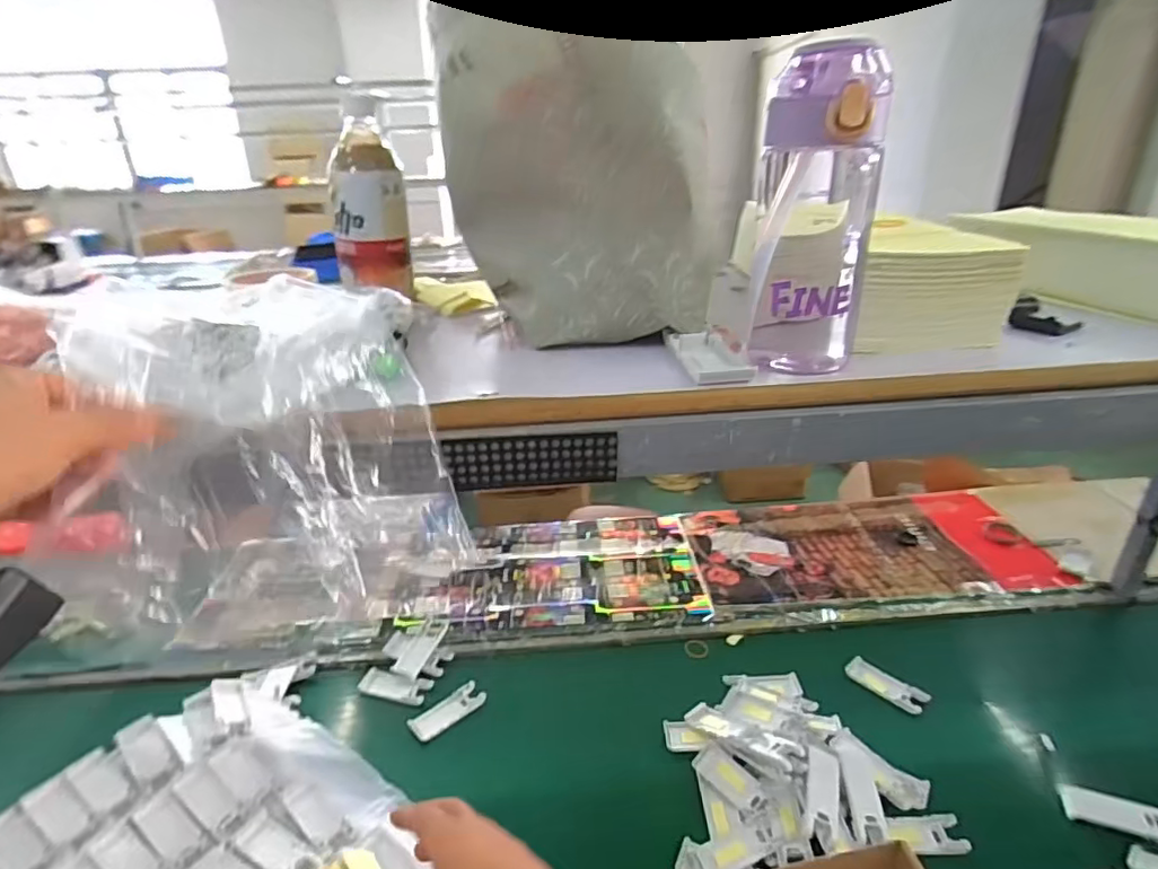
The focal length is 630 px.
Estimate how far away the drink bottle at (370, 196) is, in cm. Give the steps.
Opposite edges: (357, 93), (378, 287)
True span ≈ 18.3 cm
Apparent span = √((378 - 357)² + (287 - 93)²) = 195 px
Depth = focal length × true span / apparent span = 630 × 18.3 / 195 = 59.1 cm
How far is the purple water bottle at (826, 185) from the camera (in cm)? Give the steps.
Opposite edges: (837, 38), (792, 375)
True span ≈ 21.2 cm
Apparent span = √((837 - 792)² + (375 - 38)²) = 340 px
Depth = focal length × true span / apparent span = 630 × 21.2 / 340 = 39.3 cm
